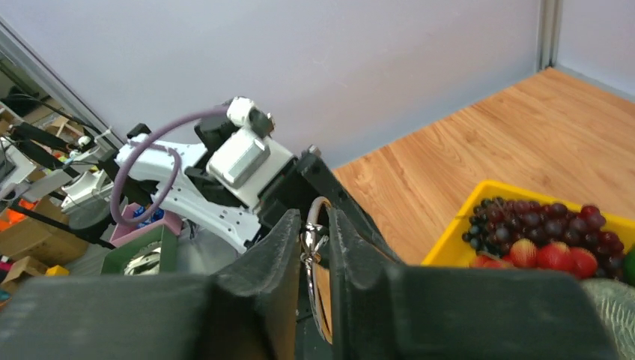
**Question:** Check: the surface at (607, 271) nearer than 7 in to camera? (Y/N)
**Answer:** N

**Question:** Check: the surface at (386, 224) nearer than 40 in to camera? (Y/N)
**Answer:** Y

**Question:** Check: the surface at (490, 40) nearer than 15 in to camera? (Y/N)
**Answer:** N

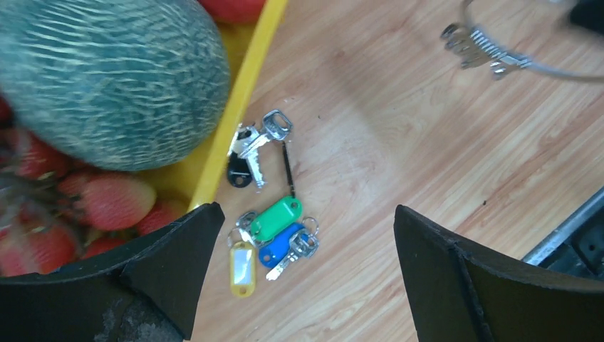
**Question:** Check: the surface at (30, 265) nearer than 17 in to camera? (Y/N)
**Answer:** Y

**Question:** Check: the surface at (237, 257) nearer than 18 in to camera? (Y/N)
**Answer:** Y

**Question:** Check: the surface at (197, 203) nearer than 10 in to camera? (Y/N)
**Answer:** Y

